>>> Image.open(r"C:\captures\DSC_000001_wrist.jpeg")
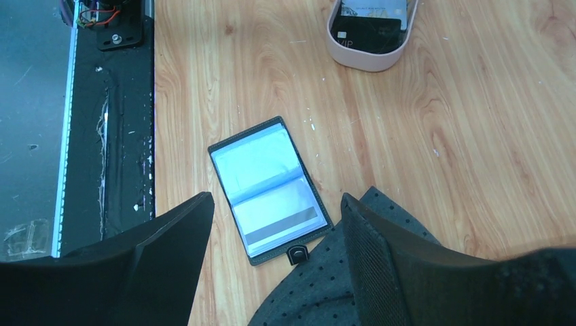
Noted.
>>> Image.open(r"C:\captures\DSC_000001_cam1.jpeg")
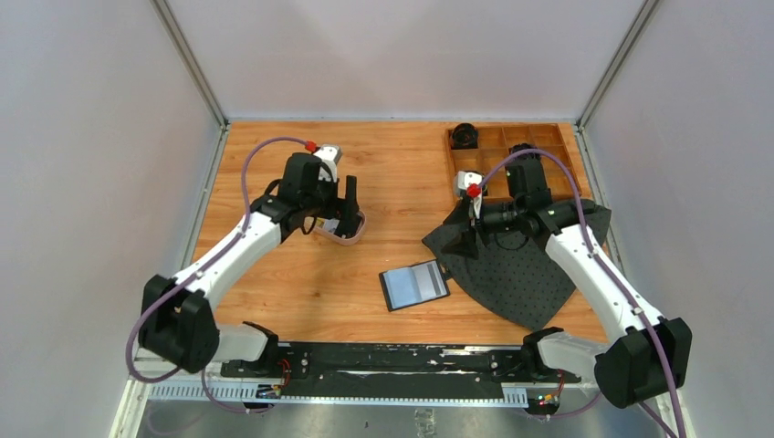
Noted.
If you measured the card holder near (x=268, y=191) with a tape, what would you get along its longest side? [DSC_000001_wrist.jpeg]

Approx. 6.0 in

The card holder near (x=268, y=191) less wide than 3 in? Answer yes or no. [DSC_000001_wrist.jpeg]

No

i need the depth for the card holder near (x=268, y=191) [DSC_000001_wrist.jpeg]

Approx. 13.7 in

